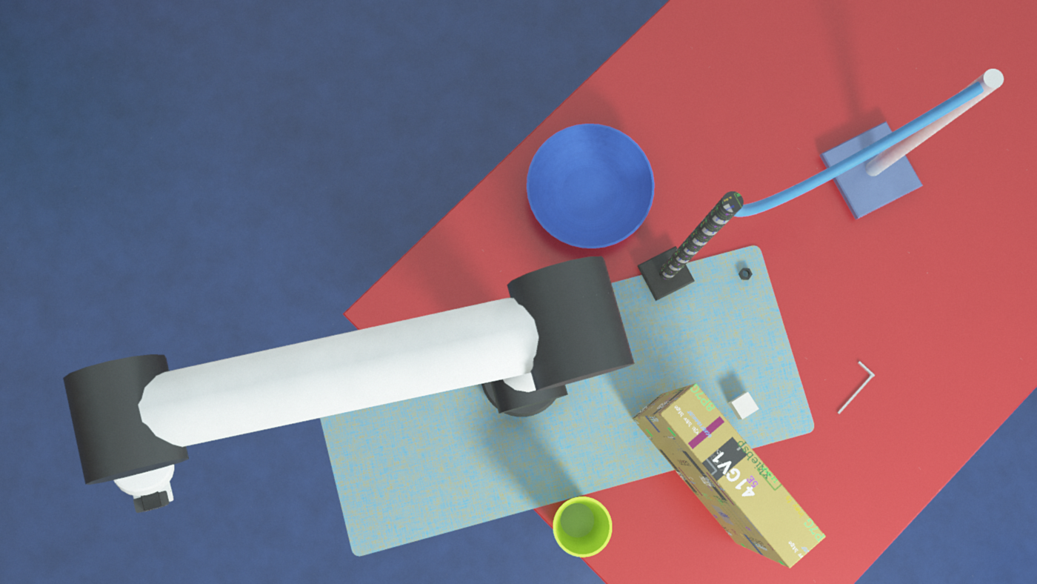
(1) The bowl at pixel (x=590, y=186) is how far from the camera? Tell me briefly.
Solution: Somewhere near 1.47m.
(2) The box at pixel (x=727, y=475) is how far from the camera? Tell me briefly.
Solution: Somewhere near 1.14m.
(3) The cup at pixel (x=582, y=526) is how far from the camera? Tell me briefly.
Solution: Somewhere near 1.40m.
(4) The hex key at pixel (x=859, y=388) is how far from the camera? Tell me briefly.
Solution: Somewhere near 1.43m.
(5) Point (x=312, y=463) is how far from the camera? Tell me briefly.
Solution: Somewhere near 2.21m.
